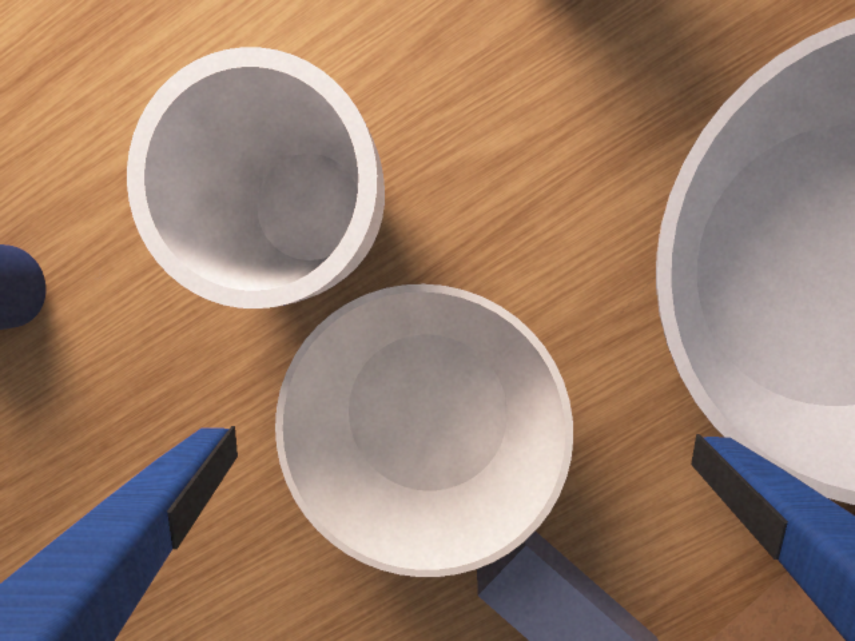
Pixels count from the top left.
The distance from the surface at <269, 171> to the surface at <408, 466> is 4 inches.
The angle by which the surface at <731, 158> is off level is 49°.
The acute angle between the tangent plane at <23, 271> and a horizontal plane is 88°.
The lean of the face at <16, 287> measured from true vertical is 2°.
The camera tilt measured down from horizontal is 84°.
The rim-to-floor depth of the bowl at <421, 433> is 1 inch.
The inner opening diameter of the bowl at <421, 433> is 3 inches.
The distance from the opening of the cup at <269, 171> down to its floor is 2 inches.
